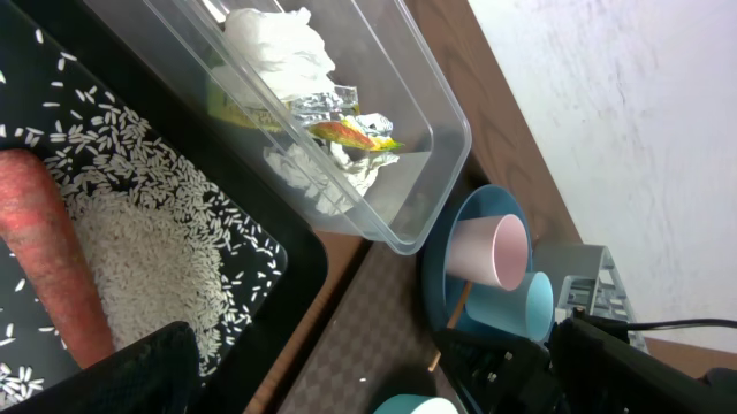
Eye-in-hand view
From the camera's view, which side of the light blue cup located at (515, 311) should you push, right or left, to slide it away from the carrot?
=> left
If the picture were rotated 270 degrees clockwise, would the carrot appear above or below the light blue cup?
=> below
If someone denied that the light blue cup is farther from the camera than the carrot, would they be right or wrong?
=> wrong
If y counts upward from the bottom of the image, does min(y of the light blue cup, y of the carrot) equal the y of the light blue cup?
=> yes
Towing the carrot and the light blue cup away from the lens together, is the light blue cup the trailing one?
=> no
